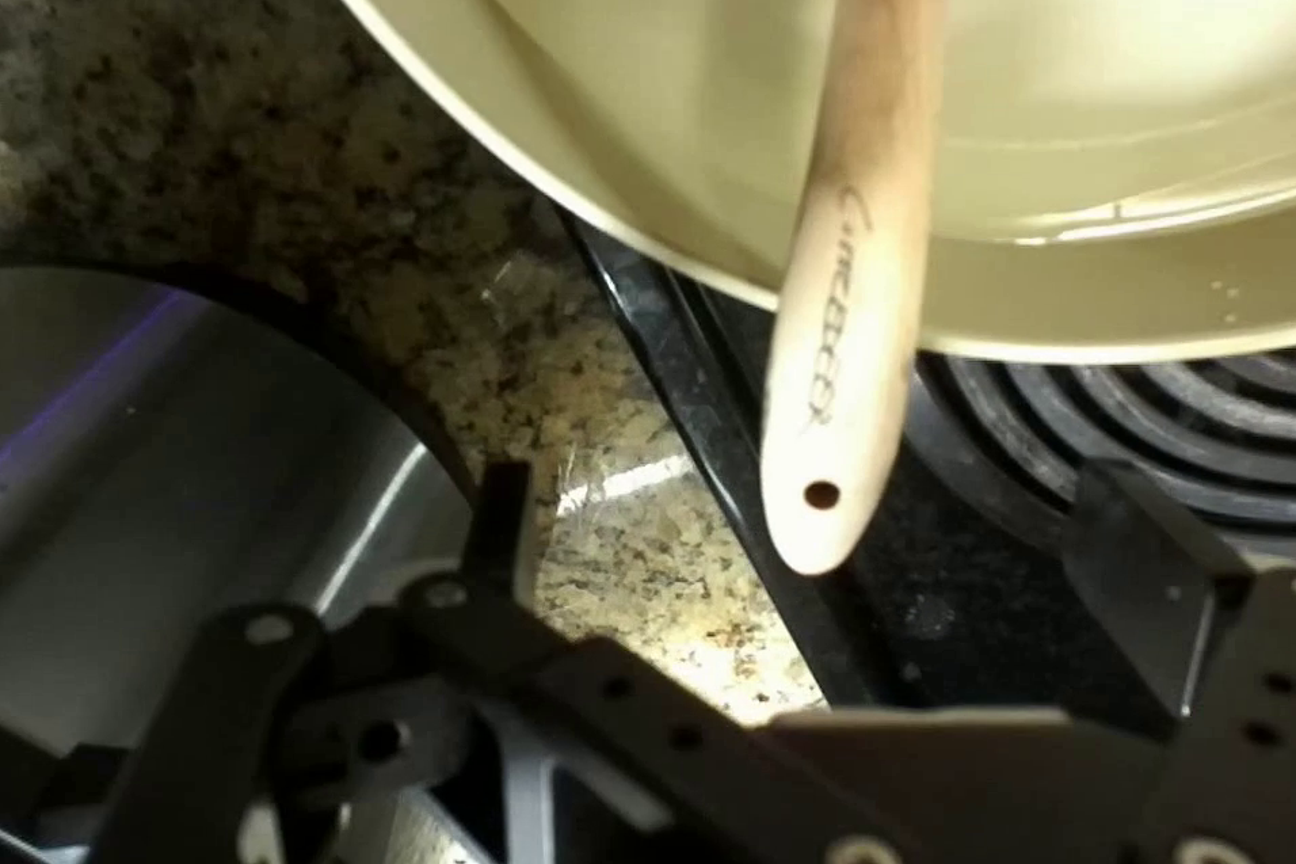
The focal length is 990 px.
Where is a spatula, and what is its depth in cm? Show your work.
Pixel: (847, 320)
Edges: (795, 234), (927, 251)
Apparent span = √((927 - 795)² + (251 - 234)²) = 133 px
Actual span ≈ 2.0 cm
Distance = focal length · actual span / apparent span = 990 · 2.0 / 133 = 14.9 cm
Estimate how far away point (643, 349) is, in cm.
24.7
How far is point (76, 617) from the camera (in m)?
0.193
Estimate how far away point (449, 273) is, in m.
0.311
